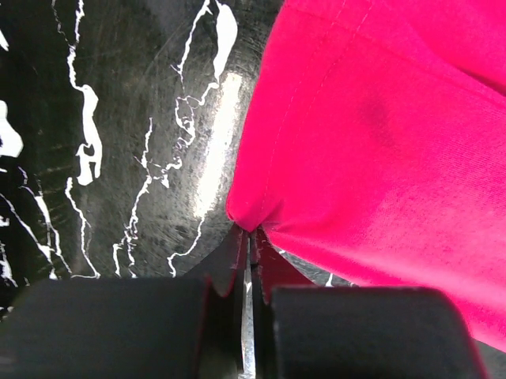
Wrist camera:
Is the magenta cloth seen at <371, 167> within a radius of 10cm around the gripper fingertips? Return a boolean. true
